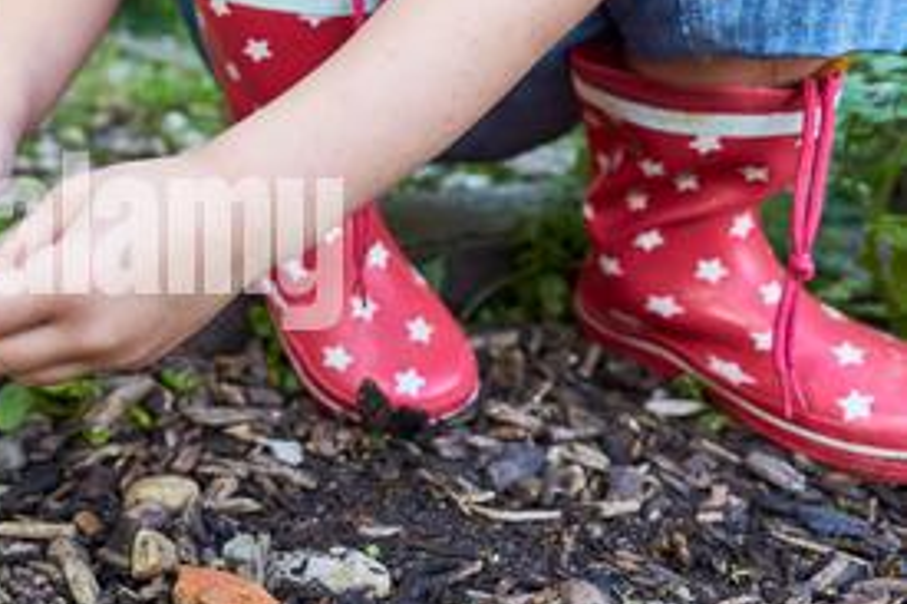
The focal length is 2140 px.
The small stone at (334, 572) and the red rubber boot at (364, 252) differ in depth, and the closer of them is the small stone.
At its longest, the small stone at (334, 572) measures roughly 4.6 cm.
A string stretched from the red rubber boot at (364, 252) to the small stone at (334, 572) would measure 18.5 cm.
